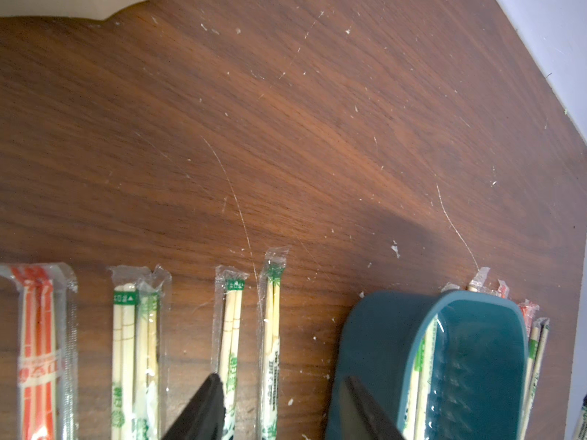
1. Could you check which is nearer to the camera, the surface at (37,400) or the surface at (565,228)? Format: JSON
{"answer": "surface at (37,400)"}
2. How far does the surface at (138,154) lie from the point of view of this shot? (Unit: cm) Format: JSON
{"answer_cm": 12.4}
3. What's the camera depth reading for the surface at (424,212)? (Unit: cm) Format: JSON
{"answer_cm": 25.2}
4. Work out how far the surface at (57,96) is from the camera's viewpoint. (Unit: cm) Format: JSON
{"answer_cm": 10.8}
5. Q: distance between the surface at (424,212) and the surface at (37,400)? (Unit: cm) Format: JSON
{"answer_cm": 29.6}
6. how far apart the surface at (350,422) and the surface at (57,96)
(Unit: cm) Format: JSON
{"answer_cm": 16.9}
